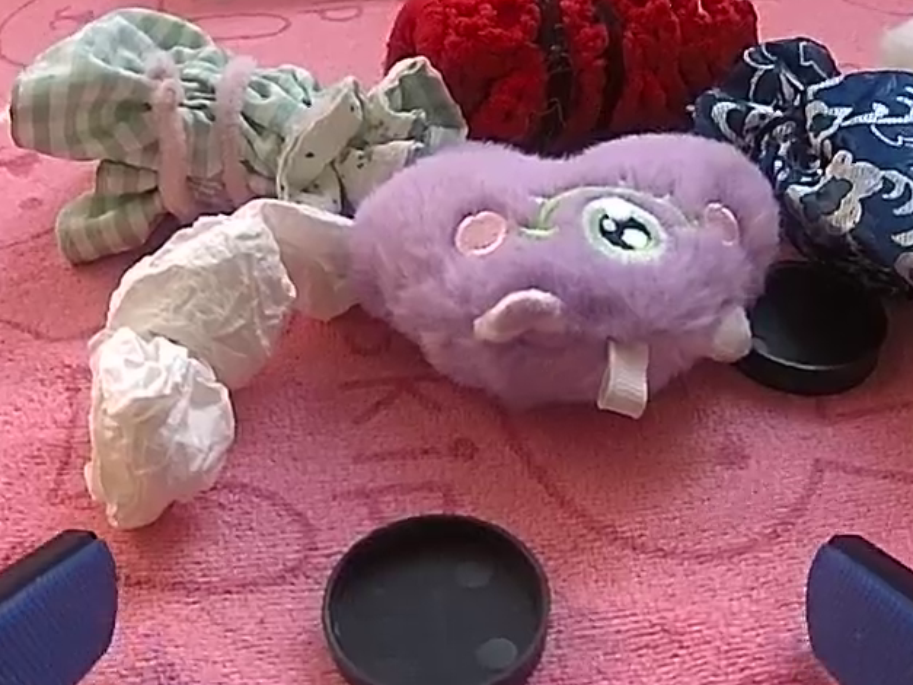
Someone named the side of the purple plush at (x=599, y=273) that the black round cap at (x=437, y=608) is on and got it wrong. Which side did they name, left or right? right
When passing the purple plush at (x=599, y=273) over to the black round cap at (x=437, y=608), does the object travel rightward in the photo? no
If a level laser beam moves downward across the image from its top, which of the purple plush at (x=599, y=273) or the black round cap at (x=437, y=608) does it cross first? the purple plush
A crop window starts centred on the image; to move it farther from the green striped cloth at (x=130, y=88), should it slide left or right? right
